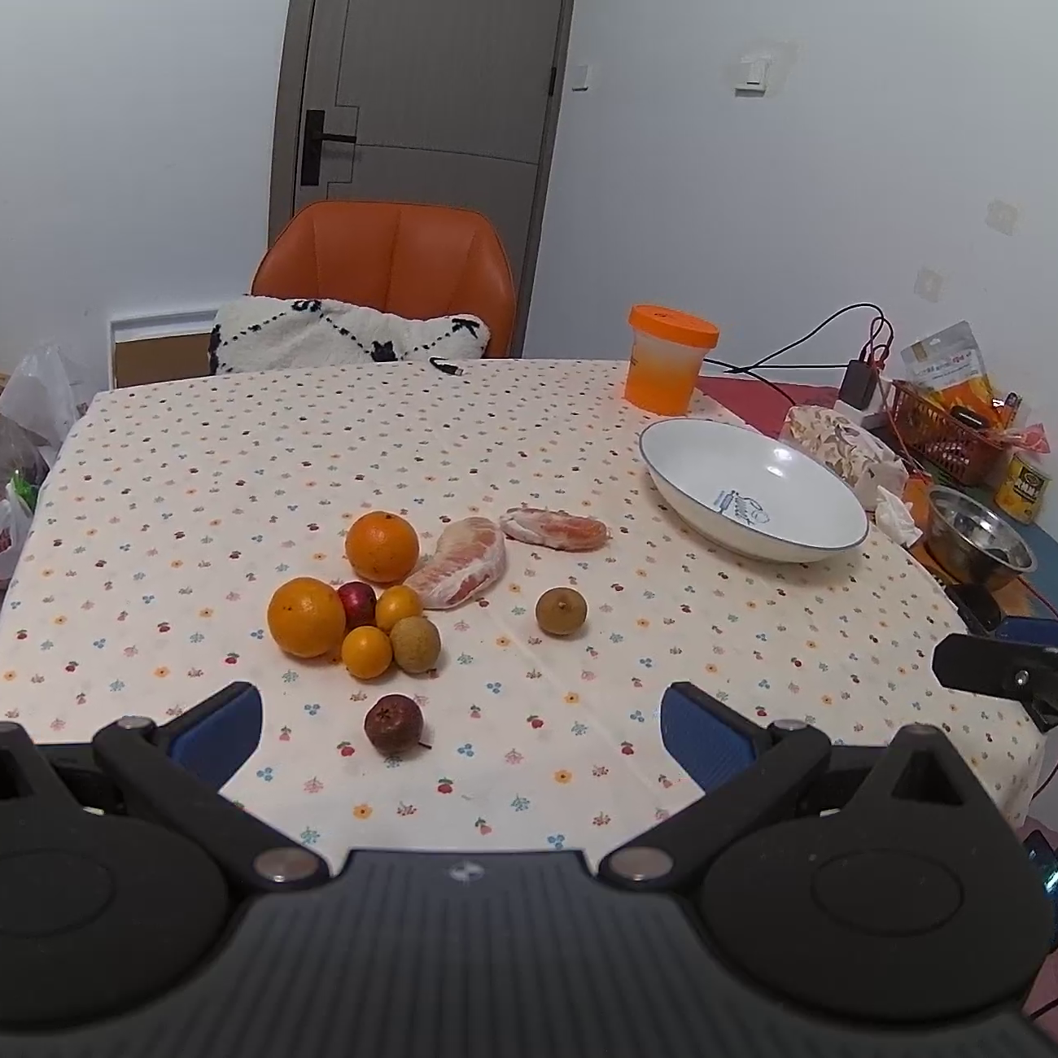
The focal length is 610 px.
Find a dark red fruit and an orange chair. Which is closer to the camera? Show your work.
Dark red fruit: pixel (393, 723), depth ≈ 24.5 cm
Orange chair: pixel (388, 276), depth ≈ 104.1 cm
Compare the depths: 24.5 < 104.1
Closer: dark red fruit
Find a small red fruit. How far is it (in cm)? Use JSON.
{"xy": [356, 602], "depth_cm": 30.3}
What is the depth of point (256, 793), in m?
0.225
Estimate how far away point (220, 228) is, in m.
1.457
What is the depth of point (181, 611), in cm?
30.4
